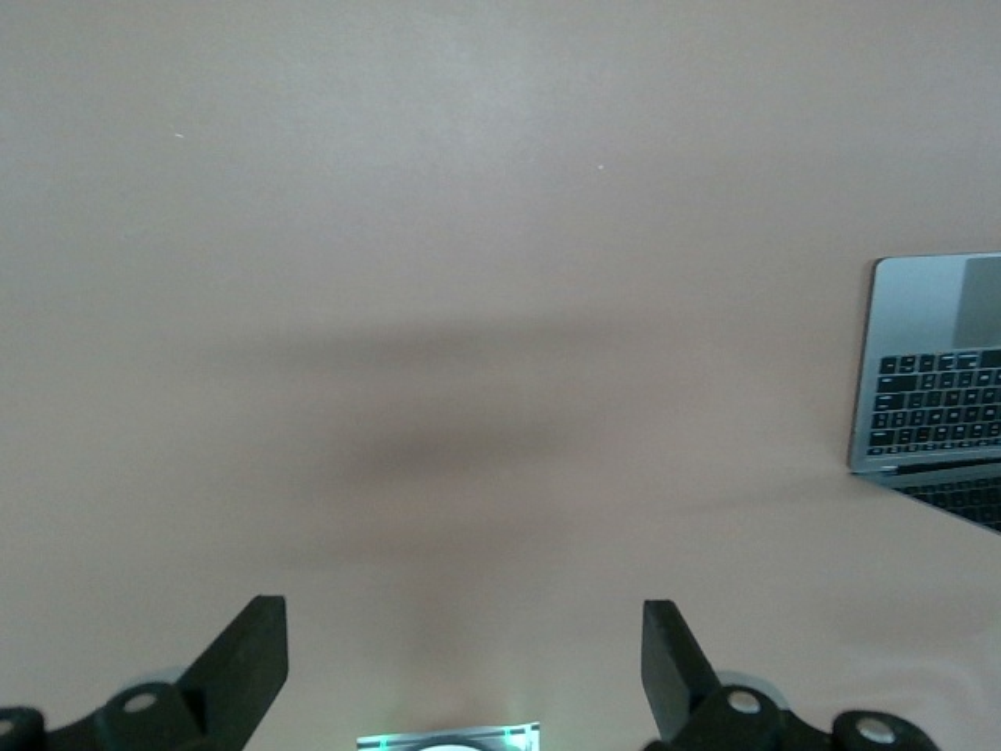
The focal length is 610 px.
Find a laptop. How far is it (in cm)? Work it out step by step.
Pixel: (926, 429)
Endpoints: (925, 255), (925, 501)
Apparent size = 501 − 255 = 246 px
Real size ≈ 24.0 cm
Distance = focal length × real size / apparent size = 610 × 24.0 / 246 = 59.5 cm
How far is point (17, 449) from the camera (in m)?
0.516
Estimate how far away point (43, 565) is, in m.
0.547
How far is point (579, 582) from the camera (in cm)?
60.7
